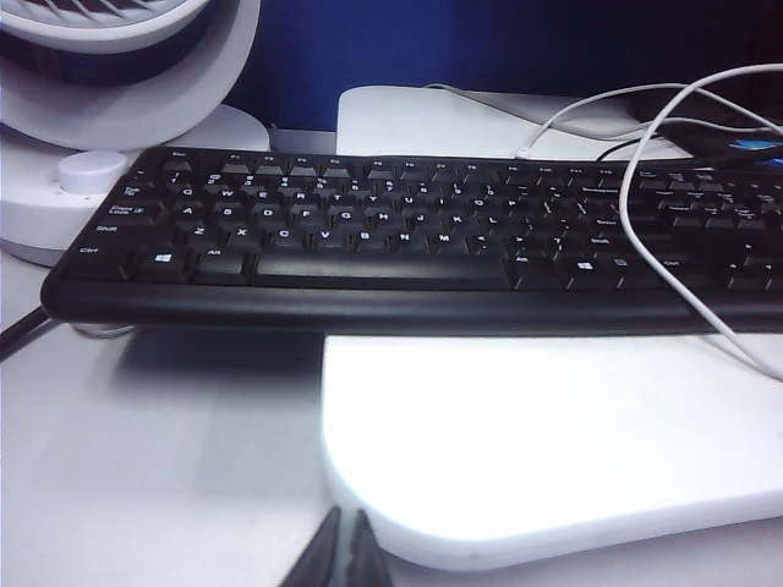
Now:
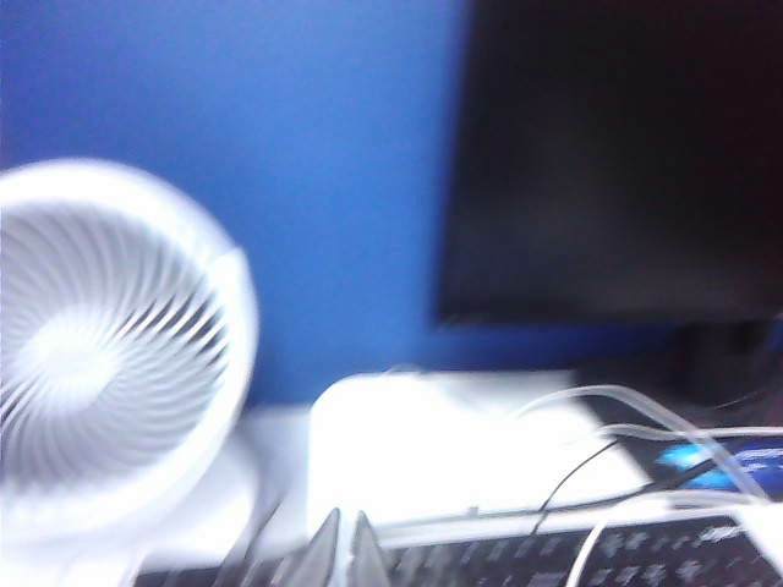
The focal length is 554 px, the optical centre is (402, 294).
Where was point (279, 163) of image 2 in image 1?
out of view
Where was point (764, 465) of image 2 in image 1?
out of view
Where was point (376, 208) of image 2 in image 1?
out of view
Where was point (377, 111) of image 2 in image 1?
out of view
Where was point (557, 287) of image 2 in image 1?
out of view
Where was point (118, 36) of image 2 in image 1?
out of view
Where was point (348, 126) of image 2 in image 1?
out of view
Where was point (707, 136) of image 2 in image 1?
out of view
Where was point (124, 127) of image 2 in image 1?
out of view
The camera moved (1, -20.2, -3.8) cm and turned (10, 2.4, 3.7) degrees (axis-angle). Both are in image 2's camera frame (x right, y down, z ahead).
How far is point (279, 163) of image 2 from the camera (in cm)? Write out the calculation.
In image 1: out of view, so can't triangulate
Depth by eye ~ 46.3 cm
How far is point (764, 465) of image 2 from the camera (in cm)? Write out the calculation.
In image 1: out of view, so can't triangulate
Depth by eye ~ 48.7 cm
